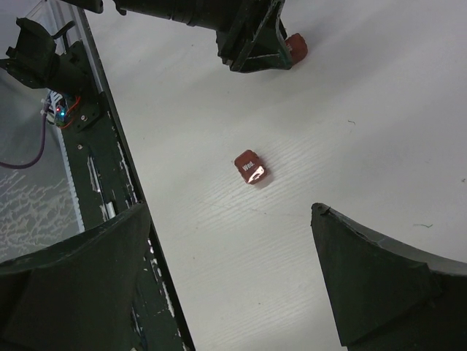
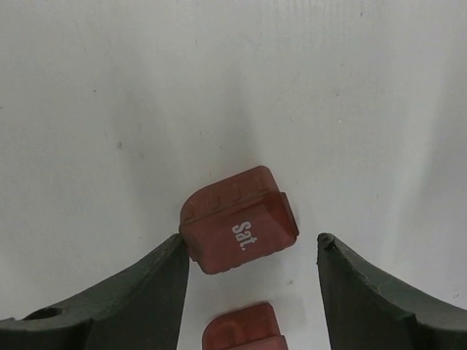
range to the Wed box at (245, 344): 0.169 meters
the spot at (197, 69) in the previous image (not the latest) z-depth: 0.447 meters
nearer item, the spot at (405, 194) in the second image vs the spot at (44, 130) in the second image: The spot at (44, 130) in the second image
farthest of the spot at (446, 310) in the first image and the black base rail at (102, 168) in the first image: The black base rail at (102, 168) in the first image
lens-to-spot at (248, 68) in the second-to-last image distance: 0.340 meters
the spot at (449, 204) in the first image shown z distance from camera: 0.285 meters
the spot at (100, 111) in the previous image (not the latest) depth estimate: 0.505 meters
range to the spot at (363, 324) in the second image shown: 0.086 meters
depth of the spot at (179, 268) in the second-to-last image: 0.392 meters
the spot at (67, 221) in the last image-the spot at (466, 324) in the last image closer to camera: The spot at (466, 324) in the last image
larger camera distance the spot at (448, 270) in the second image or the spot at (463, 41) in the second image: The spot at (448, 270) in the second image
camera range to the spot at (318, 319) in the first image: 0.312 meters
